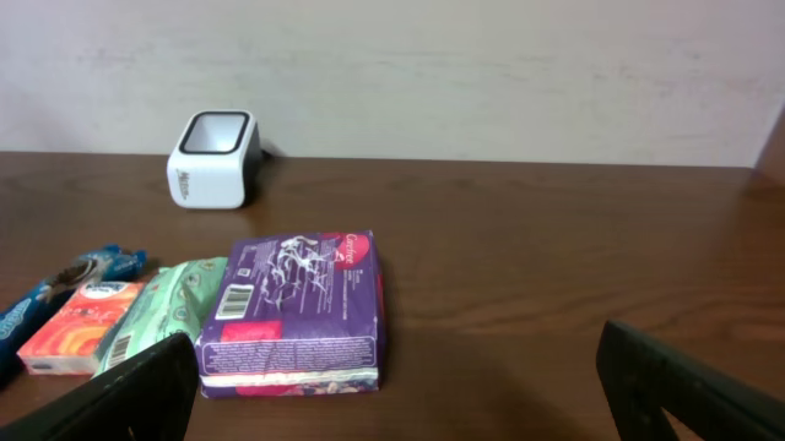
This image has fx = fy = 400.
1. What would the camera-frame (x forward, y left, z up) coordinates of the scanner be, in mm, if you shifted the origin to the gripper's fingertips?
(353, 195, 102)
